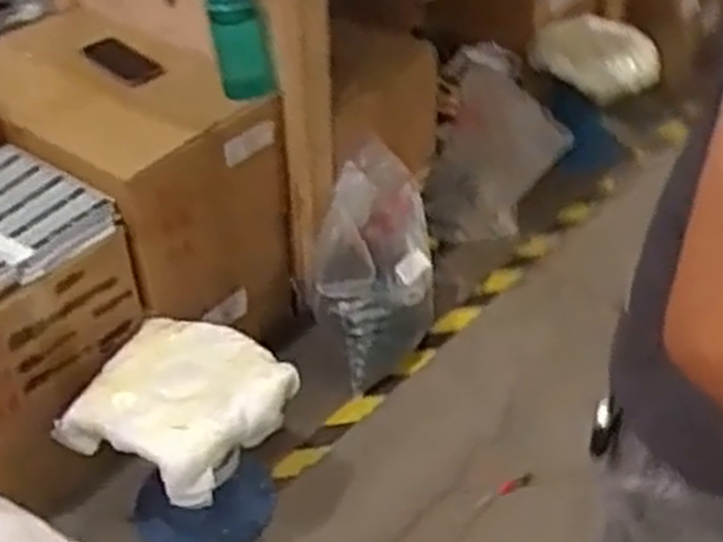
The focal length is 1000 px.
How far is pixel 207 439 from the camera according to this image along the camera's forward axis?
1.421 meters

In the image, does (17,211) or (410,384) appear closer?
(17,211)

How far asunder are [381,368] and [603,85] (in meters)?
0.986

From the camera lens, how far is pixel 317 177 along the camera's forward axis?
1740 mm

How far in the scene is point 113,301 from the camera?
161.9 centimetres

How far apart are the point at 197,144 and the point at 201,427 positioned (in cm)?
52.3

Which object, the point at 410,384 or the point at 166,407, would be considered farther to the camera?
the point at 410,384

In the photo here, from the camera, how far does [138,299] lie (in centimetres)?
165.1

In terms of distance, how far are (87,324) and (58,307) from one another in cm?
6.6

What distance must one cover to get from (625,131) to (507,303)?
0.660m

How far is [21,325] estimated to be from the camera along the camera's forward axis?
1509 millimetres

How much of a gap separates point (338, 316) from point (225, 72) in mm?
503

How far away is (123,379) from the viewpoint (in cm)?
149.5

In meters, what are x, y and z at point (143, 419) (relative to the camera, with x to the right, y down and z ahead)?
(-0.318, 0.217, 1.455)

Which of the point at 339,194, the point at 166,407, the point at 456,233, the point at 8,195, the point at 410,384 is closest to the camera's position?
the point at 166,407

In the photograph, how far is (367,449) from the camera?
6.398 ft

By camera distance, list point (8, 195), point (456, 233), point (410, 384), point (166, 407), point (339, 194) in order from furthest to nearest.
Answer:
point (456, 233) → point (410, 384) → point (339, 194) → point (8, 195) → point (166, 407)

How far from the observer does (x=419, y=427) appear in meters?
1.992

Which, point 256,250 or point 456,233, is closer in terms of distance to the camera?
point 256,250

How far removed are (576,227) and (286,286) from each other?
873 mm

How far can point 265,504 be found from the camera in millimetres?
1738

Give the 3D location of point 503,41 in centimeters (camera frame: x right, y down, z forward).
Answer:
(37.4, -60.5, 261.4)

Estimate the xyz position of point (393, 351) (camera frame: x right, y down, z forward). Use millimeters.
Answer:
(63, 157, 1939)
